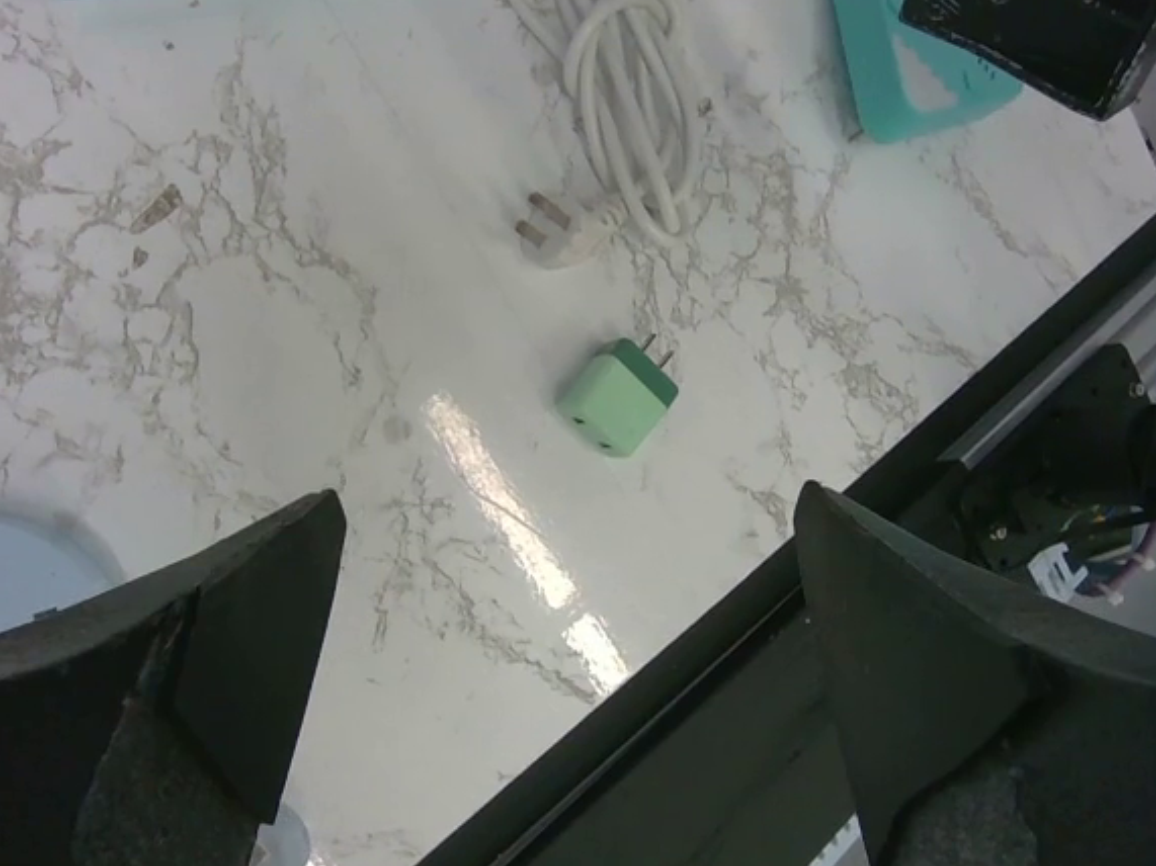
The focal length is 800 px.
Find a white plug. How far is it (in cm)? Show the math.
Pixel: (573, 231)
Opposite edges: (569, 265), (572, 202)
Apparent span = √((572 - 569)² + (265 - 202)²) = 63 px
True span ≈ 2.9 cm
Depth = focal length × true span / apparent span = 800 × 2.9 / 63 = 36.8 cm
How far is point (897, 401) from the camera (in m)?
0.481
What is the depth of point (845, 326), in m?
0.467
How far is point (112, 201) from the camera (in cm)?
32.1
